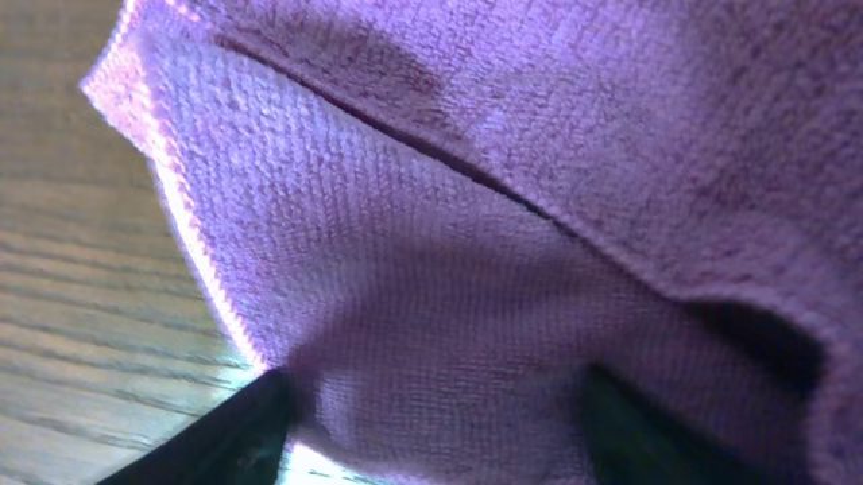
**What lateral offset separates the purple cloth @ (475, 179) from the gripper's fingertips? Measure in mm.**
It's 11 mm right.

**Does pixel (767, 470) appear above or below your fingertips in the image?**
In the image, pixel (767, 470) is below the fingertips.

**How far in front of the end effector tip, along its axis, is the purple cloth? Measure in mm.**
Close to 23 mm.

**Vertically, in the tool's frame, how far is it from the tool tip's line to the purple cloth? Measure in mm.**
Estimate: 43 mm up.

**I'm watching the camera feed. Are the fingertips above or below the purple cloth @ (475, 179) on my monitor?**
The fingertips appear below the purple cloth @ (475, 179) in the picture.

